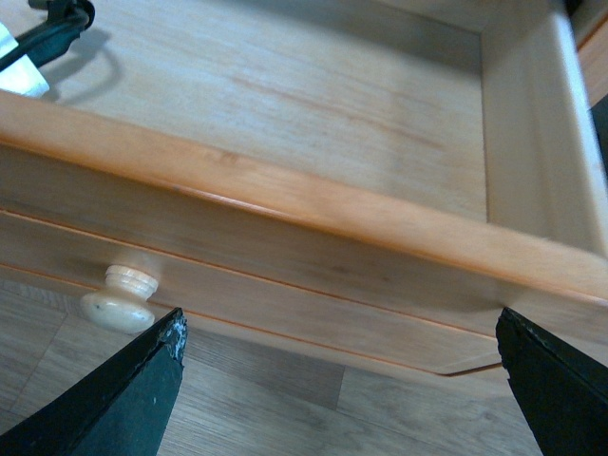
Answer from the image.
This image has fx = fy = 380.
[request] The surface at (442, 415) or the surface at (111, 87), which one's closer?
A. the surface at (442, 415) B. the surface at (111, 87)
[reply] B
[request] Tell me the depth offset from the surface at (321, 316) to the surface at (319, 418).
A. 175 millimetres B. 100 millimetres C. 308 millimetres
[reply] C
[request] Tell me which of the surface at (54, 377) and the surface at (131, 29) is more distant from the lens.
A. the surface at (54, 377) B. the surface at (131, 29)
[reply] A
[request] Depth reading at the surface at (123, 58)?
A. 401 millimetres B. 230 millimetres C. 132 millimetres D. 75 millimetres
[reply] B
[request] Distance of the surface at (54, 377) relative to the surface at (321, 316)?
A. 1707 millimetres B. 419 millimetres C. 1068 millimetres D. 669 millimetres
[reply] B
